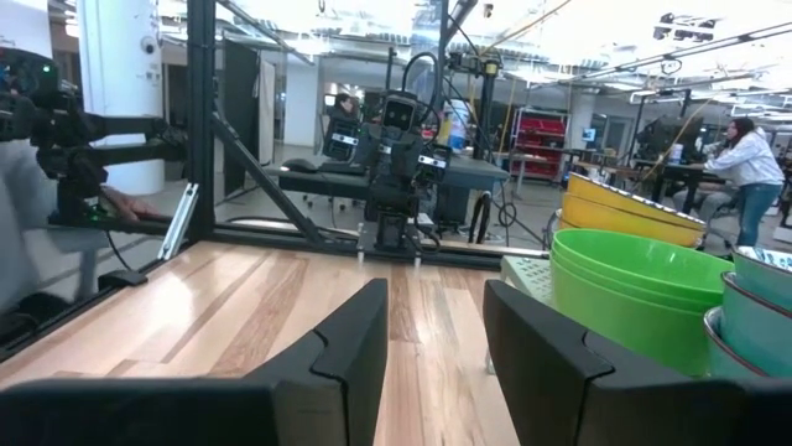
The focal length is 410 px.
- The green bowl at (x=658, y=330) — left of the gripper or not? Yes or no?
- No
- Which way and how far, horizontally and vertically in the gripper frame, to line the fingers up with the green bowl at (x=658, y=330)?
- 5.1 in right and 2.8 in down.
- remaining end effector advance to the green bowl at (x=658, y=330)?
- 3.4 in forward.
